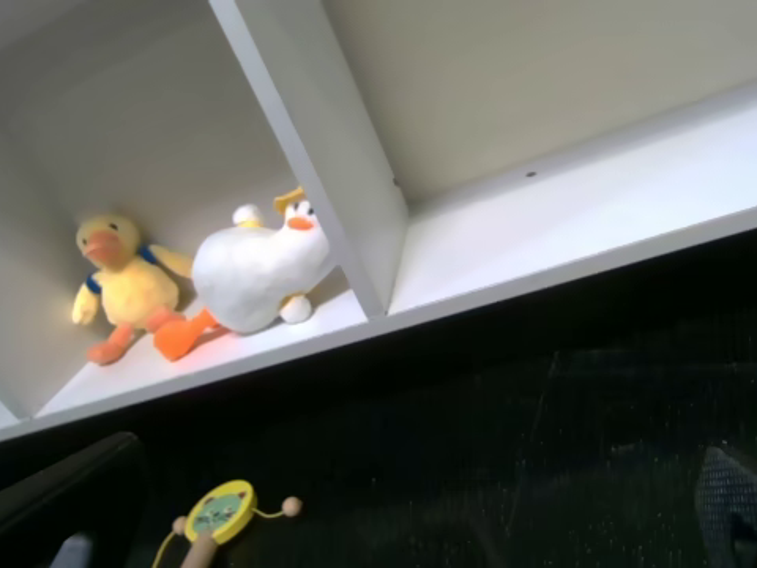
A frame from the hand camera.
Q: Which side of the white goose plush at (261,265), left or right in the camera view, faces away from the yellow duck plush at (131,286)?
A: Right
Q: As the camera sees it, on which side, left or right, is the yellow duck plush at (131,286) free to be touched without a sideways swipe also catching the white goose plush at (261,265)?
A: Left
